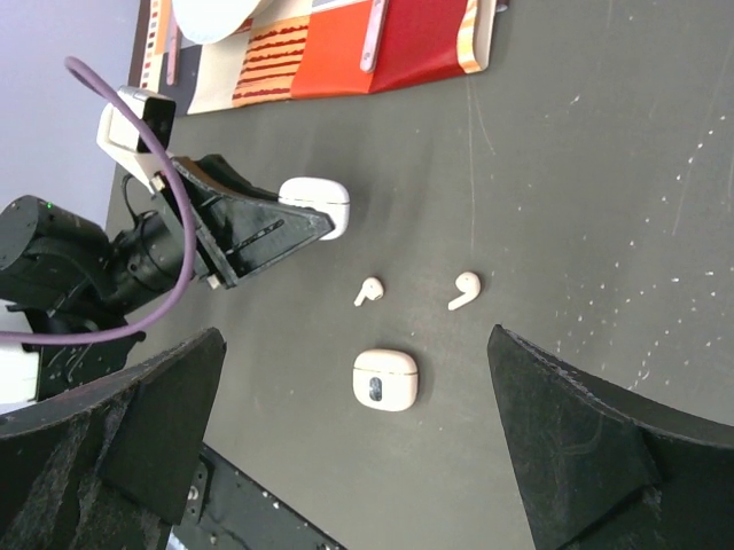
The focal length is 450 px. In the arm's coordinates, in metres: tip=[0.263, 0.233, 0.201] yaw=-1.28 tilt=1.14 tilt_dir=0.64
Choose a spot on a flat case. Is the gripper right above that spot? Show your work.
Flat case: at (384, 378)
Going straight down, the gripper lands at: (525, 344)
Error right in the picture ≈ -0.097 m
Error up in the picture ≈ -0.025 m
Picture right, in the arm's axes = (cos(yaw), sin(yaw)) = (cos(-1.28), sin(-1.28)) = (0.287, -0.958)
Picture up, in the arm's axes = (-sin(yaw), cos(yaw)) = (0.958, 0.287)
Move = error right × picture right + error up × picture up = -0.097 × (0.287, -0.958) + (-0.025) × (0.958, 0.287) = (-0.052, 0.086) m
New position = tip + move = (0.263, 0.233) + (-0.052, 0.086) = (0.211, 0.319) m
Distance to move = √((-0.052)² + 0.086²) = 0.100 m
Lined up (within 0.02 m)? 0.100 ≥ 0.02, so no
